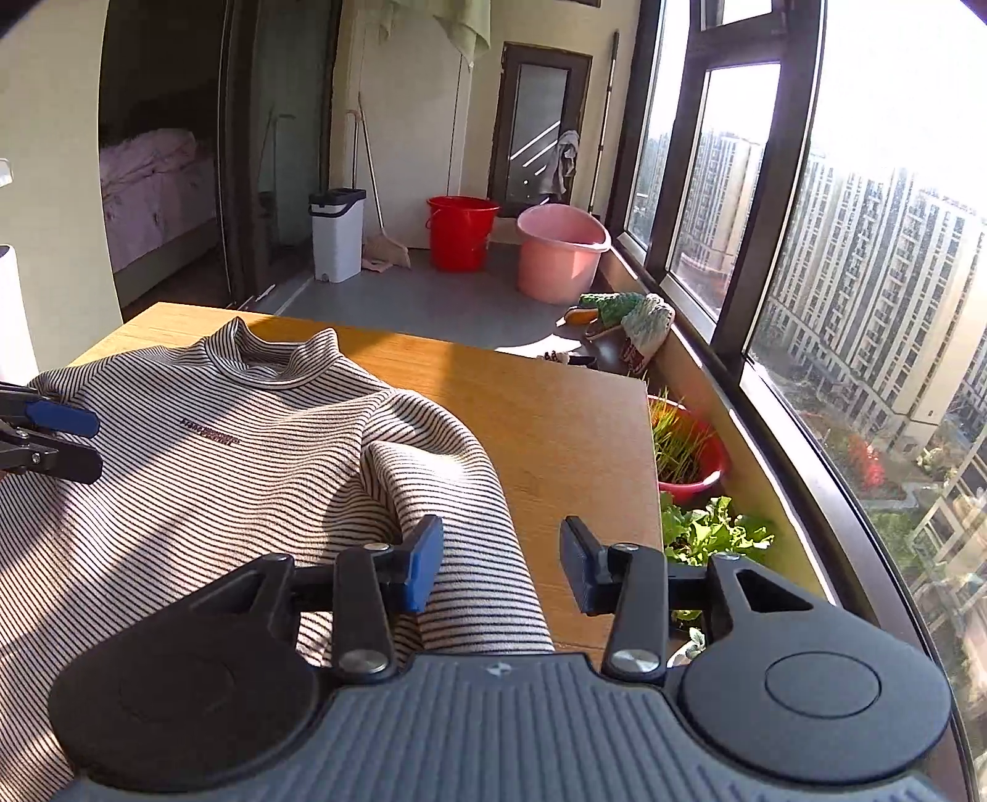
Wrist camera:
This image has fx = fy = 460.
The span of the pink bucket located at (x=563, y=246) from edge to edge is 0.3 meters.
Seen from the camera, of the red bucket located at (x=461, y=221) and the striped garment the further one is the red bucket.
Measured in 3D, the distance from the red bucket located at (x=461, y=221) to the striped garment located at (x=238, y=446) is 1.9 meters.
